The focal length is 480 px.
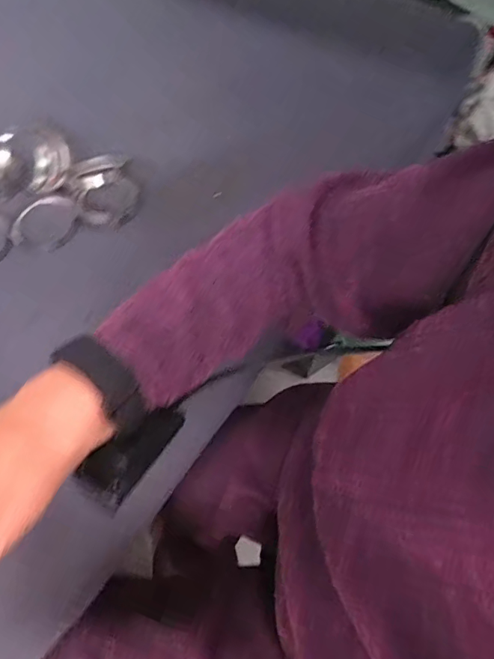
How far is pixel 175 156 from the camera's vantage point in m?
1.06

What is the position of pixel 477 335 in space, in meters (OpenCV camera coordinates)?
(0.108, 0.002, 0.231)

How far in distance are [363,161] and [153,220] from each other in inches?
22.16

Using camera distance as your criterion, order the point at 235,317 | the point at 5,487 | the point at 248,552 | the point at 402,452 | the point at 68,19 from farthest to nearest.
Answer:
the point at 68,19, the point at 248,552, the point at 235,317, the point at 402,452, the point at 5,487

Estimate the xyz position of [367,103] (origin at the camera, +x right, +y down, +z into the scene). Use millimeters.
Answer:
(189, -356, 743)

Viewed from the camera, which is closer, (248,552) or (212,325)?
(212,325)

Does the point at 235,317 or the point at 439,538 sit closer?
the point at 439,538

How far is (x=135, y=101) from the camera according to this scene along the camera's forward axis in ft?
3.20

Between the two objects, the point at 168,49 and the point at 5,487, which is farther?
the point at 168,49

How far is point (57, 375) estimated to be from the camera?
0.851 feet

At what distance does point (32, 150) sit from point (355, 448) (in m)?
0.49

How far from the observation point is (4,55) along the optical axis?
95.8cm

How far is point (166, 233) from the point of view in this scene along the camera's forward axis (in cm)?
51.9

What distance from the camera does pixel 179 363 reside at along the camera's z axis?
11.17 inches

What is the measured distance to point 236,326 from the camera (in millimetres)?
299

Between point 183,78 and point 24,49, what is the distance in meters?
0.37

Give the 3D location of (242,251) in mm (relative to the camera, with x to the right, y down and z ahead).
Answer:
(-3, -50, 304)

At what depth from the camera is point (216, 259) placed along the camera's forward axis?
0.981 ft

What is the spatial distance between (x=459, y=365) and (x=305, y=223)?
0.13 m

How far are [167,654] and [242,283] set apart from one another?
33.5 centimetres

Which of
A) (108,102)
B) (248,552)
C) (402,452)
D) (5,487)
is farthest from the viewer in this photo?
(108,102)

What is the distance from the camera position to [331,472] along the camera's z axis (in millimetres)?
326

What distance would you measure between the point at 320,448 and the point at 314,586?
83 millimetres
